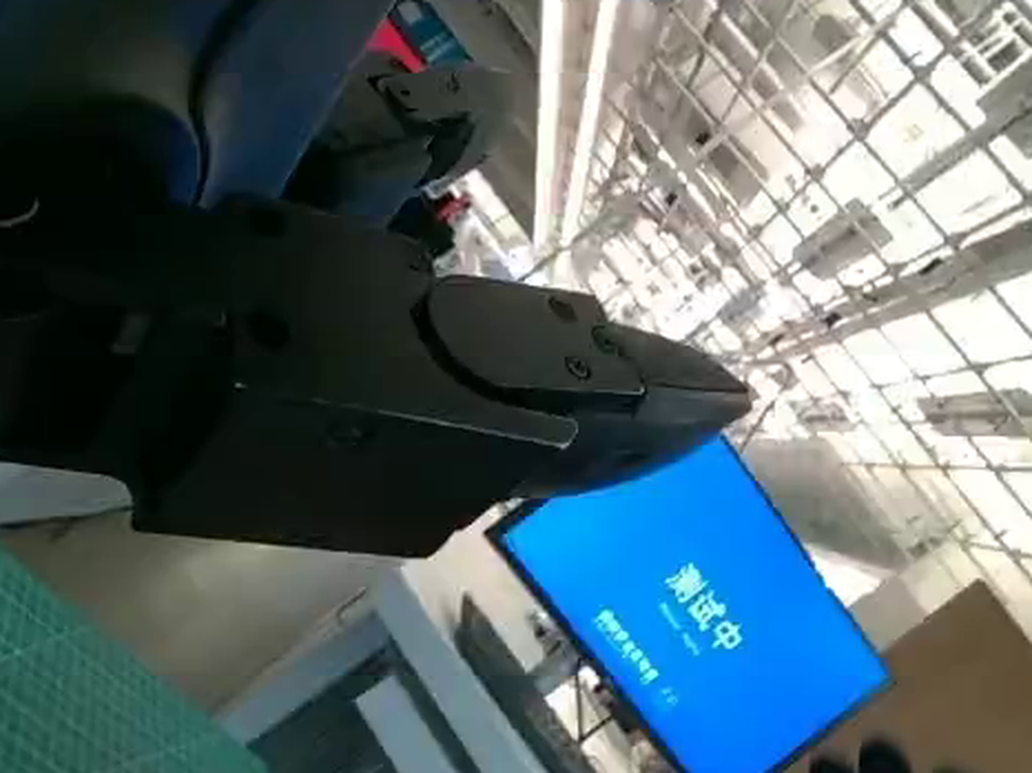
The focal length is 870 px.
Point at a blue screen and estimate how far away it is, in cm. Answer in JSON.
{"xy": [700, 634], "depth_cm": 118.0}
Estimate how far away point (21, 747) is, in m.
0.364
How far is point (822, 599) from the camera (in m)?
1.211
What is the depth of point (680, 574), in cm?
118.4
